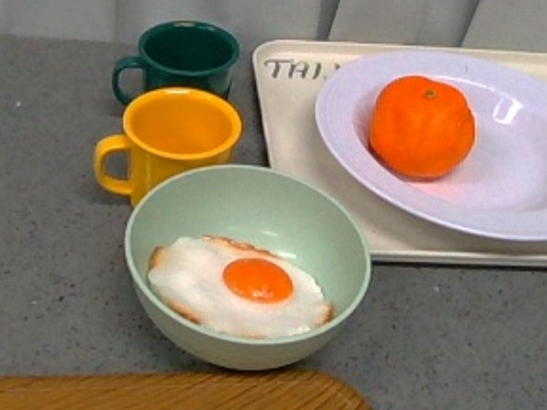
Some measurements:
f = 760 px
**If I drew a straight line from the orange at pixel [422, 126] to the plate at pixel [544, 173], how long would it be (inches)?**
My estimate is 5.0 in.

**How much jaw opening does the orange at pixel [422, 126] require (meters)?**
I'd estimate 0.072 m.

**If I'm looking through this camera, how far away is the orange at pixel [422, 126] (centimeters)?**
Estimated at 52.9 cm.

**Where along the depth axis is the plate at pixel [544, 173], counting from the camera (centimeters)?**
Close to 57.8 cm.

